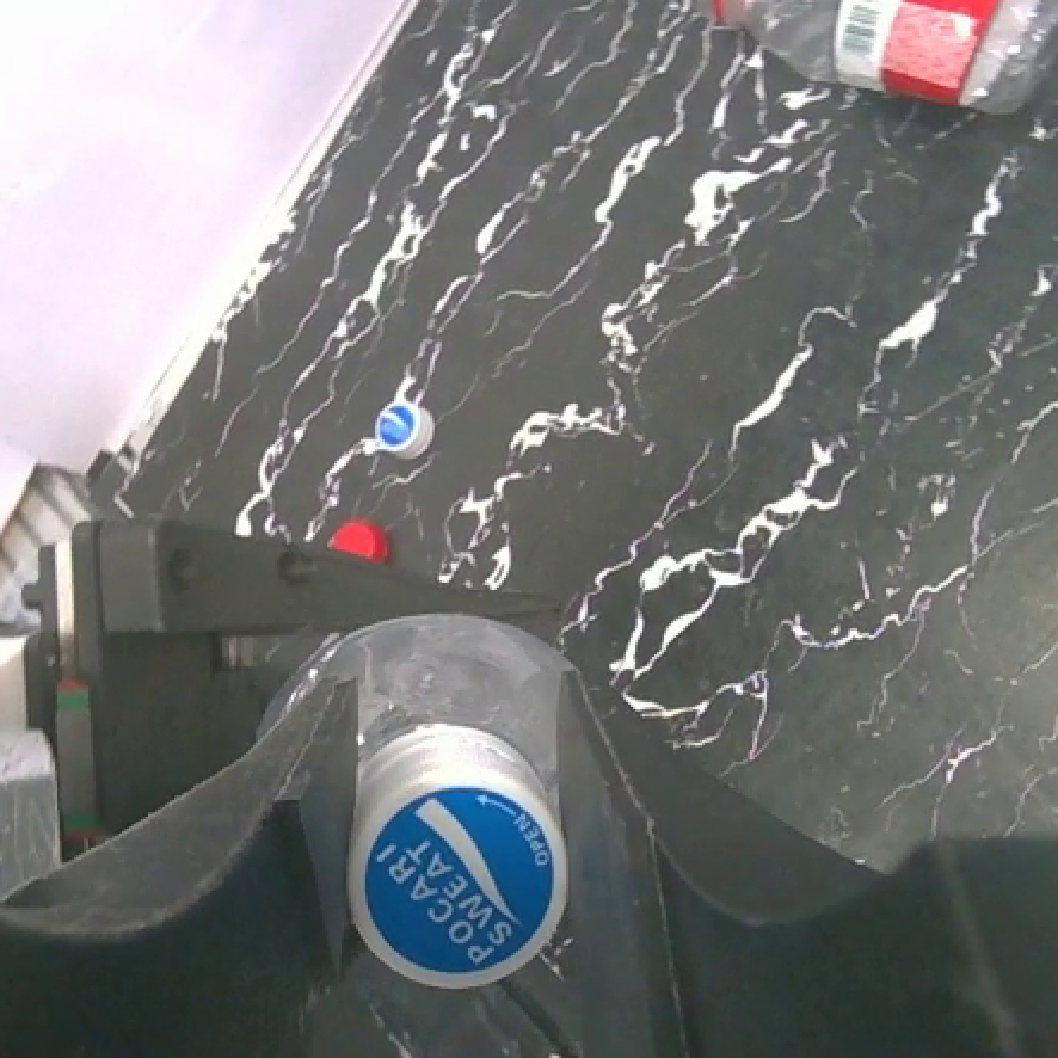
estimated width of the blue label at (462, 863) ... 23 millimeters.
